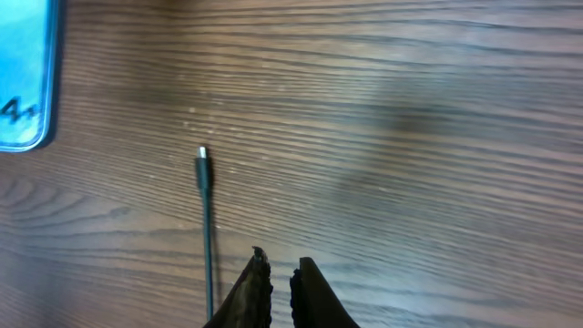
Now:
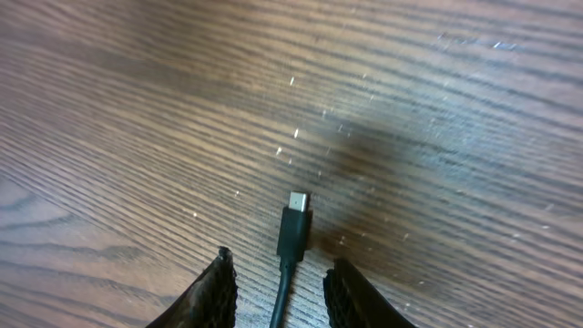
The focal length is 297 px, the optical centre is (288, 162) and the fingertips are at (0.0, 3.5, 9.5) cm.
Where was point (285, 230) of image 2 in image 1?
[197, 171]
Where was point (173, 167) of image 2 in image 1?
[131, 150]
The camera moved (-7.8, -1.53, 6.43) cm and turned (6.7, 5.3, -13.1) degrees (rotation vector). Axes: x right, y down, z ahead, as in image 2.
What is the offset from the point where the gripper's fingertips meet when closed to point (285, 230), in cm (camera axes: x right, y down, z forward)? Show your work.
In image 1: (197, 171)
Lens distortion: small
Corrected for the turn = (197, 171) rotated by (-6.7, -5.3, 13.1) degrees = (162, 182)
Disparity in x = 162 − 285 = -123 px
Pixels from centre = 162 − 288 = -126 px
Depth = (focal length × move right − pixels from centre × move ahead) / disparity = (297 × (-7.8) − (-126) × 6.43) / (-123) = (-2316.6 − (-810.18)) / (-123) = -1506.42 / (-123) = 12.2 cm
Right of the camera = (x − centre x) × depth / focal length = (285 − 288) × 12.2 / 297 = -0.1 cm
Down from the camera = (y − centre y) × depth / focal length = (230 − 162) × 12.2 / 297 = 2.8 cm
From the fingertips = (right, down, depth) − fingertips = (-0.1, 2.8, 12.2) − (0.0, 3.5, 9.5) = (-0.1, -0.7, 2.7) cm
If I closed now, would that point be between the fingertips? no
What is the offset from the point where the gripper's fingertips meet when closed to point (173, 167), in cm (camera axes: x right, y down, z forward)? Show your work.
In image 1: (131, 150)
Lens distortion: small
Corrected for the turn = (131, 150) rotated by (-6.7, -5.3, 13.1) degrees = (98, 144)
Disparity in x = 98 − 173 = -75 px
Pixels from centre = 98 − 288 = -190 px
Depth = (focal length × move right − pixels from centre × move ahead) / disparity = (297 × (-7.8) − (-190) × 6.43) / (-75) = (-2316.6 − (-1221.7)) / (-75) = -1094.9 / (-75) = 14.6 cm
Right of the camera = (x − centre x) × depth / focal length = (173 − 288) × 14.6 / 297 = -5.7 cm
Down from the camera = (y − centre y) × depth / focal length = (167 − 162) × 14.6 / 297 = 0.2 cm
From the fingertips = (right, down, depth) − fingertips = (-5.7, 0.2, 14.6) − (0.0, 3.5, 9.5) = (-5.7, -3.3, 5.1) cm
If I closed now, would that point be between the fingertips? no
